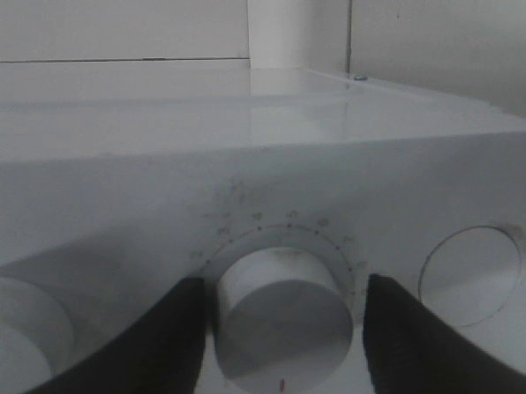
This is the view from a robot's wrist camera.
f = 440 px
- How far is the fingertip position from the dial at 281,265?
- 1.5 centimetres
